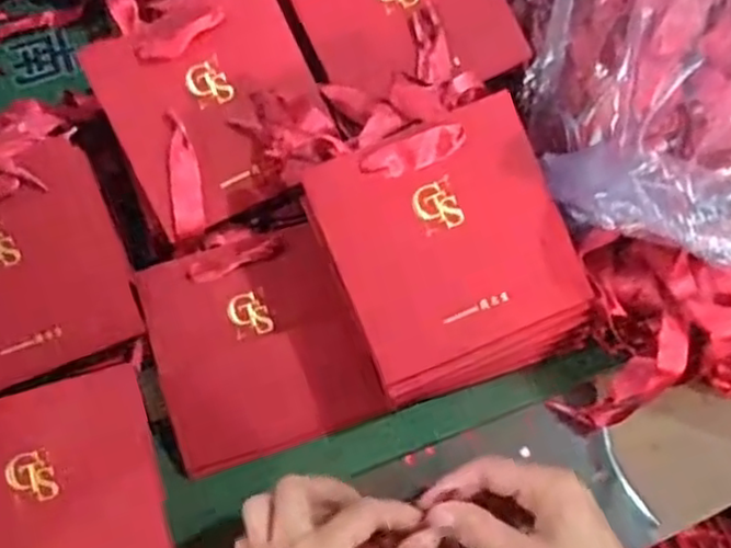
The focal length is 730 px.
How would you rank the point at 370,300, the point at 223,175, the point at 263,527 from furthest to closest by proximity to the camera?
the point at 223,175 → the point at 370,300 → the point at 263,527

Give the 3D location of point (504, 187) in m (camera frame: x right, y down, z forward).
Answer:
(0.085, -0.053, 0.454)

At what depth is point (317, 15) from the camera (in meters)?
0.521

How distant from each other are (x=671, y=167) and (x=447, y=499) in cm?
22.2

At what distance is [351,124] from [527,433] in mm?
245

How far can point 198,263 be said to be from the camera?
49.6 cm

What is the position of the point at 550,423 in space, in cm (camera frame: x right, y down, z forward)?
(12.6, 10.2, 50.6)

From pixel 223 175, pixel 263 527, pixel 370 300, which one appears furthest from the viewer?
pixel 223 175

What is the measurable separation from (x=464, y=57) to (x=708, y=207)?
20.4cm

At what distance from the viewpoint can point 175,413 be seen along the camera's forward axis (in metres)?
0.475

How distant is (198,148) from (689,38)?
0.322 metres

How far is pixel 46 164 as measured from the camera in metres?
0.458

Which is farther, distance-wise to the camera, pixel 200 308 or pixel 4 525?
pixel 200 308

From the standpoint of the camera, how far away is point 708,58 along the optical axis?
47.5cm

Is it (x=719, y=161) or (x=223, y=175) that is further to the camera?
(x=223, y=175)

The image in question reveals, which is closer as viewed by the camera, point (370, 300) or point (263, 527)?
point (263, 527)

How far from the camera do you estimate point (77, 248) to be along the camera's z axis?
47.3 centimetres

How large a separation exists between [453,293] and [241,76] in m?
0.204

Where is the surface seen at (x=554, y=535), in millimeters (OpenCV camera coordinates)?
(98, 137, 388)

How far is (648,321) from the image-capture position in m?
0.471

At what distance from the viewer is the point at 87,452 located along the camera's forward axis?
17.75 inches

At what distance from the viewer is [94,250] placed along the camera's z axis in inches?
18.75

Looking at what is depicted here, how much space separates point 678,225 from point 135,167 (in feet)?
1.087
